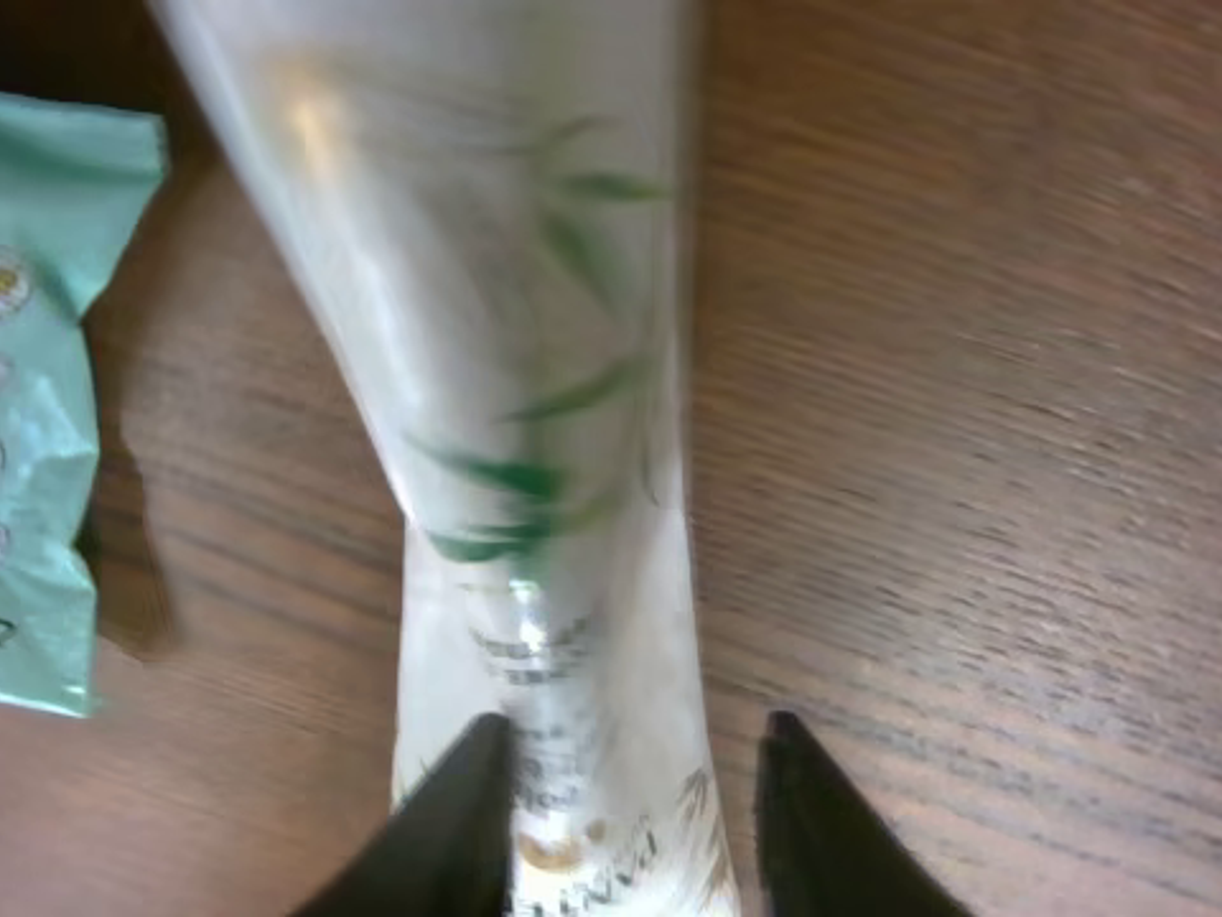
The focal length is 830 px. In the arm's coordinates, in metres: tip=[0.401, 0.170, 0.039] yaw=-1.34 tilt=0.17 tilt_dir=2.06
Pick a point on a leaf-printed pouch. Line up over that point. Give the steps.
Leaf-printed pouch: pixel (454, 128)
Spot straight below the gripper: (662, 577)
Error right in the picture ≈ -0.025 m
Error up in the picture ≈ 0.064 m
Picture right, in the arm's axes = (cos(yaw), sin(yaw)) = (cos(-1.34), sin(-1.34)) = (0.229, -0.973)
Picture up, in the arm's axes = (-sin(yaw), cos(yaw)) = (0.973, 0.229)
Move = error right × picture right + error up × picture up = -0.025 × (0.229, -0.973) + 0.064 × (0.973, 0.229) = (0.057, 0.039) m
Target = tip + move = (0.401, 0.170) + (0.057, 0.039) = (0.458, 0.209) m
Distance to move = √(0.057² + 0.039²) = 0.069 m
Already lined up (within 0.02 m)? 0.069 ≥ 0.02, so no
